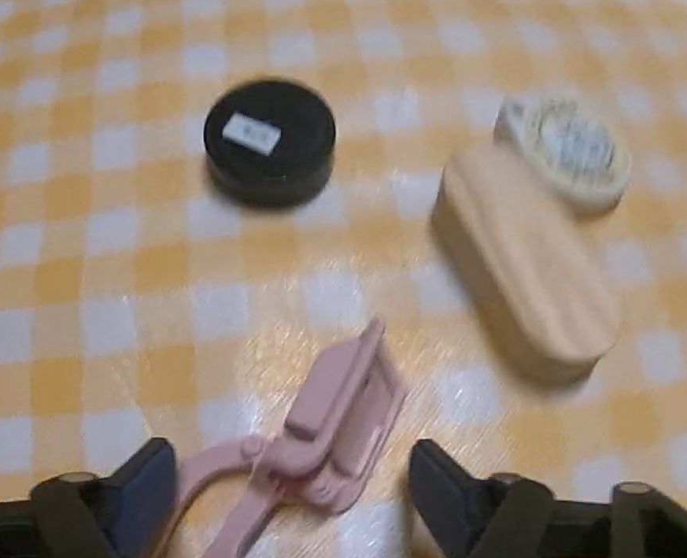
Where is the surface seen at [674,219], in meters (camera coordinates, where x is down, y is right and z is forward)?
(-0.026, 0.138, 0.217)

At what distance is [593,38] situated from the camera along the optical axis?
256 mm

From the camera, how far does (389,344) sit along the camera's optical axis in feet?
0.628

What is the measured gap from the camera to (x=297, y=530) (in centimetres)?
16.5

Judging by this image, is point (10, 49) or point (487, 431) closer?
point (487, 431)

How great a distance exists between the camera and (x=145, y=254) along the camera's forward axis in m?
0.202

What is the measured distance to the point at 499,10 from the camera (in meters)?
0.259

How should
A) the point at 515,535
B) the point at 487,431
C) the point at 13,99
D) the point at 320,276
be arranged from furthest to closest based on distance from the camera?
the point at 13,99, the point at 320,276, the point at 487,431, the point at 515,535

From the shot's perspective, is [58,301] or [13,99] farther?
[13,99]

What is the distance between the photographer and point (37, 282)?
195 millimetres

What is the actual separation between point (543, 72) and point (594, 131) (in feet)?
0.146

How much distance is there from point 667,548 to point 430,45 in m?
0.224

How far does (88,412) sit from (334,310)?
88 millimetres

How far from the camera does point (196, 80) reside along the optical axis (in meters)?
0.235

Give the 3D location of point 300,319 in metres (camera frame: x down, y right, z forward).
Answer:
(0.013, -0.014, 0.194)

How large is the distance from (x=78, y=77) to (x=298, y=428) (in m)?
0.191

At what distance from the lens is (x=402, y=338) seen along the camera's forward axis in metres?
0.193

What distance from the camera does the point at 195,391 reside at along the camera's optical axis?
18.2 centimetres

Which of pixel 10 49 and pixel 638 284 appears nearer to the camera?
pixel 638 284

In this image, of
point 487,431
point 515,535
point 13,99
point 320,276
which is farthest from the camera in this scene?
point 13,99

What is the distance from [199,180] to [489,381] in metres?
0.126

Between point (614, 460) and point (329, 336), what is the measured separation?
0.105 meters

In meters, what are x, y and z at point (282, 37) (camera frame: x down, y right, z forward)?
(-0.108, -0.025, 0.246)
